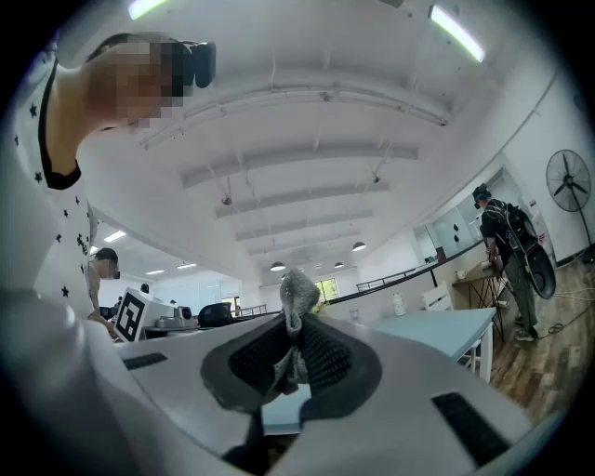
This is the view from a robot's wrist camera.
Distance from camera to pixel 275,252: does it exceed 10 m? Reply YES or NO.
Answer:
NO
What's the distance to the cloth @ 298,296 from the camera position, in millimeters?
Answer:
Looks like 100 mm.
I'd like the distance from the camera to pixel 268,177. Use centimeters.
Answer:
Roughly 289.7 cm from the viewpoint.
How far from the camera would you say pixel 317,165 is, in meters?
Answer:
Estimated at 2.837 m.
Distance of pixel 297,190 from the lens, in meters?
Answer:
3.532 m.
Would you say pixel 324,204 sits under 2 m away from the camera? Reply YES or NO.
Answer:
NO
